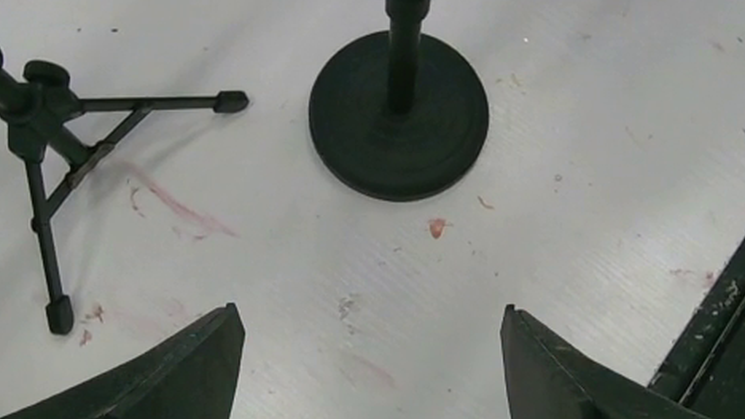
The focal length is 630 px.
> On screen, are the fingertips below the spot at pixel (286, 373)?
No.
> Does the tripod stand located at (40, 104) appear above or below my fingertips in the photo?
Above.
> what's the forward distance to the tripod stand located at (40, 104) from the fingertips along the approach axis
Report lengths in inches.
7 inches.
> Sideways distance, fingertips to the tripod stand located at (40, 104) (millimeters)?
Left by 171 millimeters.
